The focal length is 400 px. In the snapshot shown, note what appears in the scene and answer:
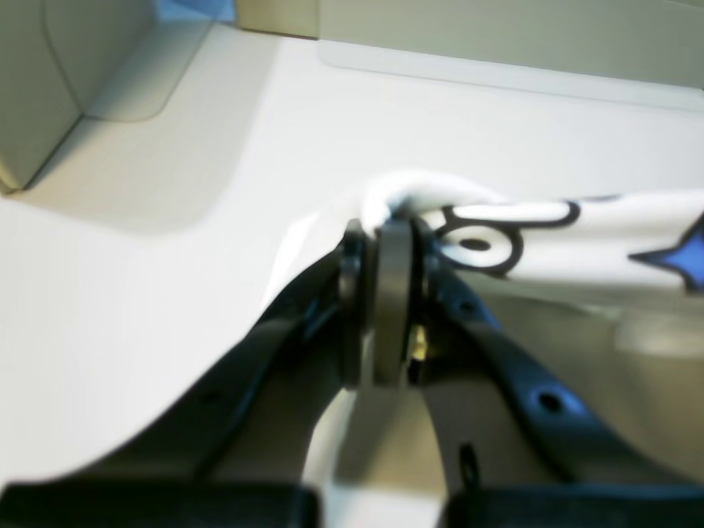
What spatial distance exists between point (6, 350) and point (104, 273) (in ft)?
0.229

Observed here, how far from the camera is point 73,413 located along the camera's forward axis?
0.788 feet

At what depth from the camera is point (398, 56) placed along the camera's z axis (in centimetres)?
49.6

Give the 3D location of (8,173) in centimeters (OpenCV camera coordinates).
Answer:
(-25.5, -6.8, 32.0)

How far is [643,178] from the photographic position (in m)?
0.409

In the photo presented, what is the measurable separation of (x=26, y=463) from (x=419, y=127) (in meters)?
0.408

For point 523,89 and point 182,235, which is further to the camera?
point 523,89

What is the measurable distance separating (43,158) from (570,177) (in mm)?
487

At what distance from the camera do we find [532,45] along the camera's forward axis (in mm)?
482

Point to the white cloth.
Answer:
[645, 235]

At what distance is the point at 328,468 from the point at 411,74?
43.4 centimetres

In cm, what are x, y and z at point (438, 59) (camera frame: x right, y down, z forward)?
(11.0, -26.0, 49.8)

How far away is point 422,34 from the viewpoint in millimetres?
489

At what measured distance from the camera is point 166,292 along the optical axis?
0.292 m

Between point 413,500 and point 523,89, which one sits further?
point 523,89

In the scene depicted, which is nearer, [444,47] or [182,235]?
[182,235]

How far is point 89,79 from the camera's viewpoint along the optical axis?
383 mm

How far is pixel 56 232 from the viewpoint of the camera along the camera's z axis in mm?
320
